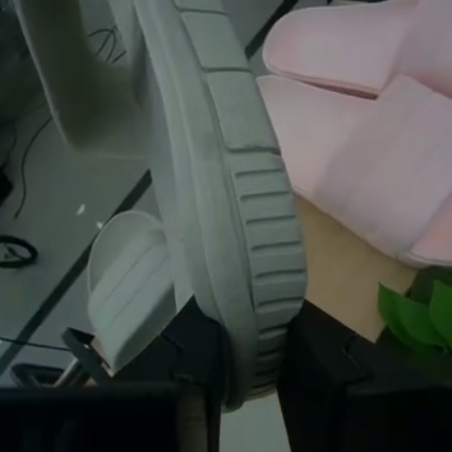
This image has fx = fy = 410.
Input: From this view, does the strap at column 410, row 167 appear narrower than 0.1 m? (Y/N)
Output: Y
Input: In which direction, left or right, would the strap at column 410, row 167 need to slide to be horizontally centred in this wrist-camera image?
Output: left
